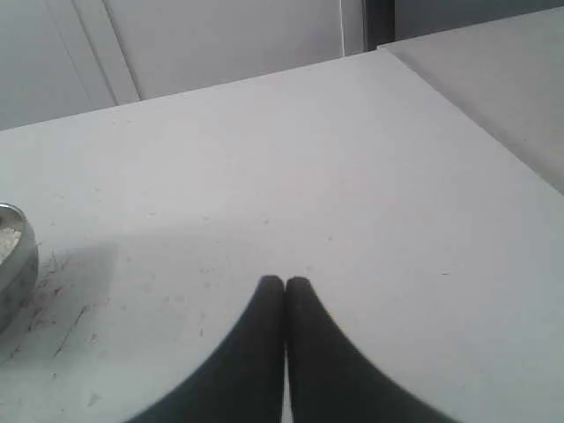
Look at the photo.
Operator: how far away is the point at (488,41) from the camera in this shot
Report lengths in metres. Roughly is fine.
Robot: 0.73 metres
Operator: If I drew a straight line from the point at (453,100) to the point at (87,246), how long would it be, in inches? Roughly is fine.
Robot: 19 inches
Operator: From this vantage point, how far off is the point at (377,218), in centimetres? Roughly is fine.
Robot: 41 centimetres
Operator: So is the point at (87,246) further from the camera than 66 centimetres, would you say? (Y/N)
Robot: N
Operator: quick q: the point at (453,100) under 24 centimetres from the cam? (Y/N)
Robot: N
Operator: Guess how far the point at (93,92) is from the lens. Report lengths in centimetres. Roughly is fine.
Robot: 118 centimetres
